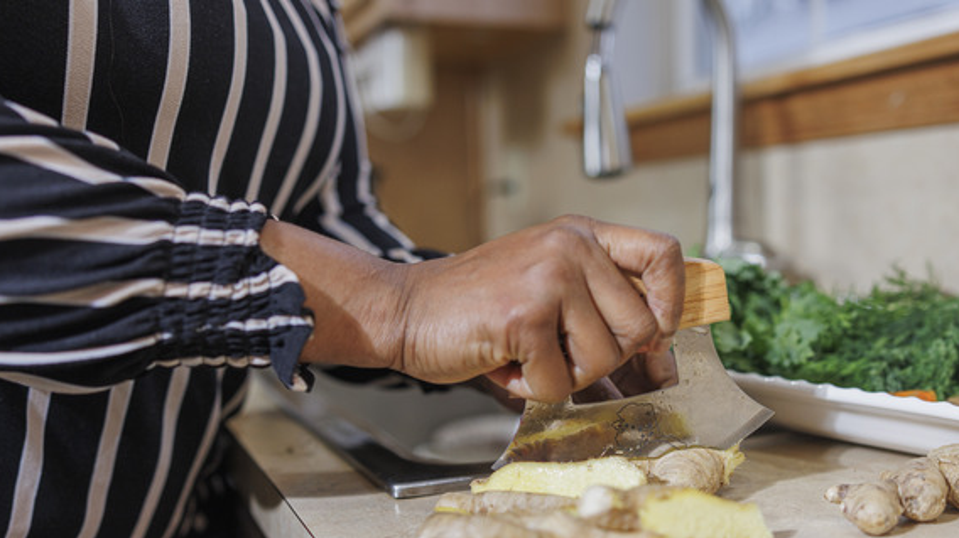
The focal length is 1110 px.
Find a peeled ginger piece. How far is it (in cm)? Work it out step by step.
Location: (564, 476)
Edges: (471, 483), (644, 473)
Apparent size = √((644 - 471)² + (483 - 473)²) = 173 px
Real size ≈ 7.8 cm
Depth = focal length · real size / apparent size = 1110 · 7.8 / 173 = 50.0 cm
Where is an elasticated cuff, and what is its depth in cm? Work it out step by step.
Location: (232, 294)
Edges: (188, 198), (292, 388)
Apparent size = √((292 - 188)² + (388 - 198)²) = 217 px
Real size ≈ 8.6 cm
Depth = focal length · real size / apparent size = 1110 · 8.6 / 217 = 44.0 cm
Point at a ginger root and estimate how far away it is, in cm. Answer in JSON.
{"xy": [585, 516], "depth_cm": 43.5}
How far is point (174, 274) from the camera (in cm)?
42.6
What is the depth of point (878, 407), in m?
0.57
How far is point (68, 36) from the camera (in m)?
0.52
